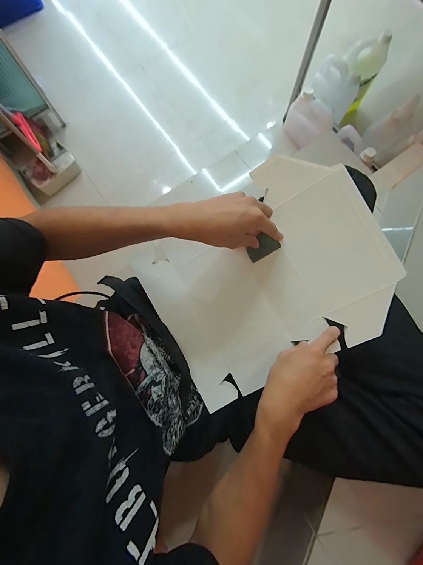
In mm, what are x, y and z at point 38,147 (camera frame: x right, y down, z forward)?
(-777, -604, 1096)

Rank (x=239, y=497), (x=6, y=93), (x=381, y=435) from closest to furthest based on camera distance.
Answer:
(x=239, y=497) → (x=381, y=435) → (x=6, y=93)

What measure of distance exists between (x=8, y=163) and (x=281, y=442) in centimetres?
162.2

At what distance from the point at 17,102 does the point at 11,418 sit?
4.828 feet

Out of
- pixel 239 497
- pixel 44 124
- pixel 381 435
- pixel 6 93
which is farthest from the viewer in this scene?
pixel 44 124

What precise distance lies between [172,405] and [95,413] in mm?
121

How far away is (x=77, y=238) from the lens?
325 millimetres

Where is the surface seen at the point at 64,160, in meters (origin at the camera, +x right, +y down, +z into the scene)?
(-0.687, -0.569, 1.138)

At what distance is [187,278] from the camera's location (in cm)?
41.0

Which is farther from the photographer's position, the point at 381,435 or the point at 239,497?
the point at 381,435

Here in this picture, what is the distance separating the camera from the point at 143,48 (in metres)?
1.44

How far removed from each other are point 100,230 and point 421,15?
2384 millimetres

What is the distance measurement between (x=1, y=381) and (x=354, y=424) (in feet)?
1.41

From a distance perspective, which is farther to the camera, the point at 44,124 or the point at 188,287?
the point at 44,124

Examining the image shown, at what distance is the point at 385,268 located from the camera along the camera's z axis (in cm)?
33.7

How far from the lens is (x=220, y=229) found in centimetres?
29.8

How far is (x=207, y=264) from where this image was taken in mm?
403

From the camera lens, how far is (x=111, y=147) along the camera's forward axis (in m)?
1.30

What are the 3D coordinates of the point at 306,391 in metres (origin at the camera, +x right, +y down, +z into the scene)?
(0.114, 0.132, 0.294)

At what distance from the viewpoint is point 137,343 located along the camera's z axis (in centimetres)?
34.9

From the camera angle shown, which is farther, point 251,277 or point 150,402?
point 251,277

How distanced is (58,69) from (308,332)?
1.85 metres

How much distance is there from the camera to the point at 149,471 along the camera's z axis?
0.927 ft
